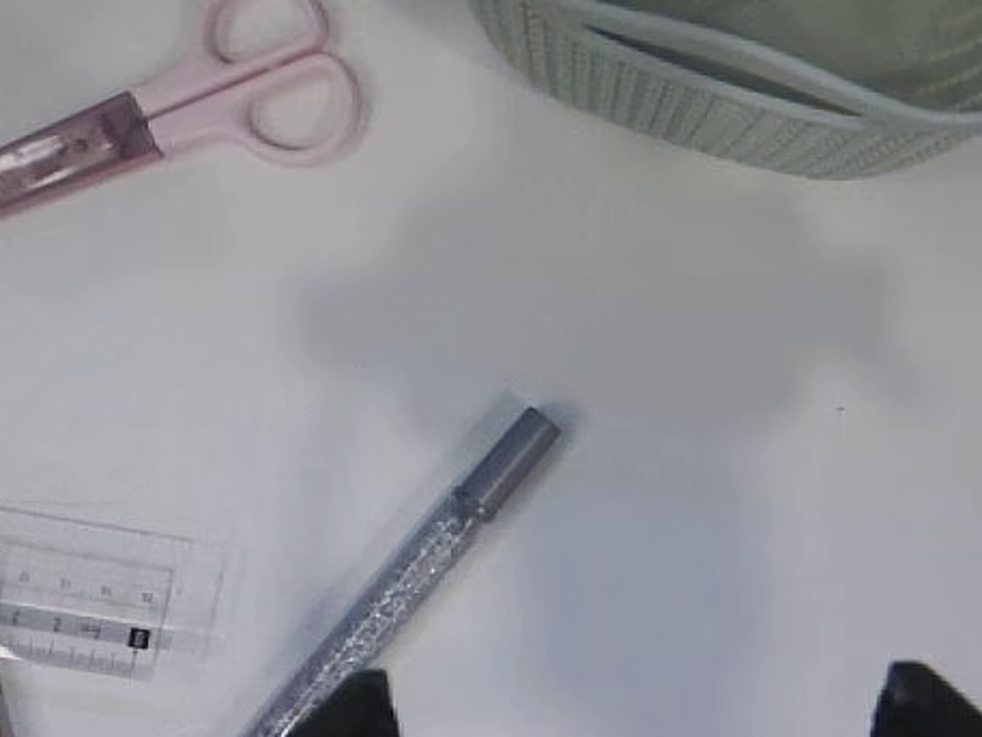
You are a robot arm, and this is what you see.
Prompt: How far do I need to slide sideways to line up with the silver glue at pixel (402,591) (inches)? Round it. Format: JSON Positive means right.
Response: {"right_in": -2}

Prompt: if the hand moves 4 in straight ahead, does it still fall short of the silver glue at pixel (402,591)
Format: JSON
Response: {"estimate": true}

